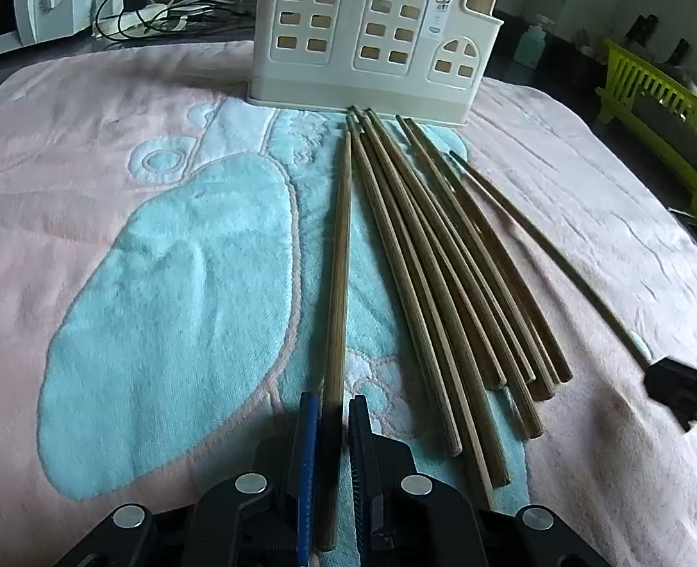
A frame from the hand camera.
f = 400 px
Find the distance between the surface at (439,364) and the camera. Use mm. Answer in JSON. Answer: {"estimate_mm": 147}
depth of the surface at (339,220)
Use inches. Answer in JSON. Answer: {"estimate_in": 7.6}
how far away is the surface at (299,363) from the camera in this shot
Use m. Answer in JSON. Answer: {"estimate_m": 0.139}
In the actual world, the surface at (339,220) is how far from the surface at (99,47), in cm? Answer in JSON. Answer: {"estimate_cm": 55.6}
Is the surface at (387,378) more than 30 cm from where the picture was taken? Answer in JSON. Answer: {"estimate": false}
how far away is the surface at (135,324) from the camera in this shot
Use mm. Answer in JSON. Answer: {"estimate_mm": 133}
